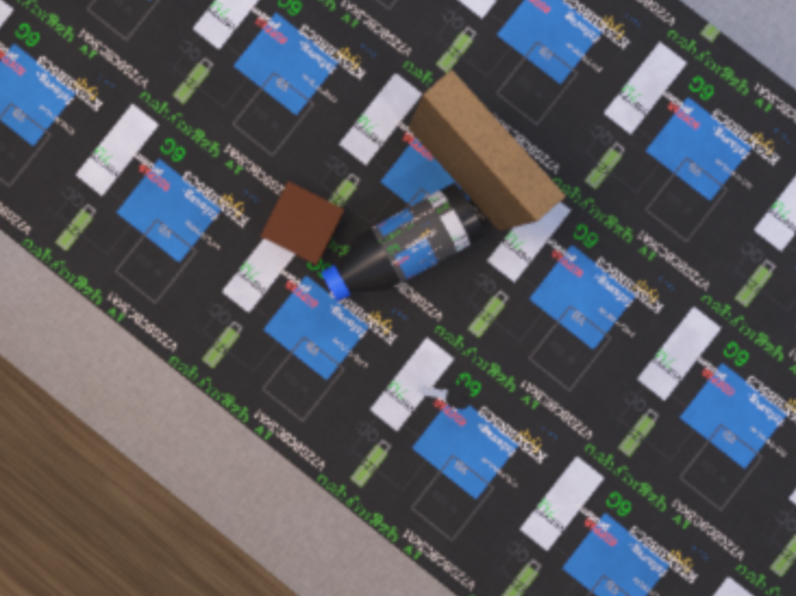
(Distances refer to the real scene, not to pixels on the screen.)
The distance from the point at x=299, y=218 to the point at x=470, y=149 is 0.217 metres.
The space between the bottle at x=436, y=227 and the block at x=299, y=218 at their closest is 0.008 metres.
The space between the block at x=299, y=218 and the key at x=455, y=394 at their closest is 0.145 metres.
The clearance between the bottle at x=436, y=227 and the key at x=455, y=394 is 0.096 metres.
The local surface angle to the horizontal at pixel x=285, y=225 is 0°.
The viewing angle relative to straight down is 3°.
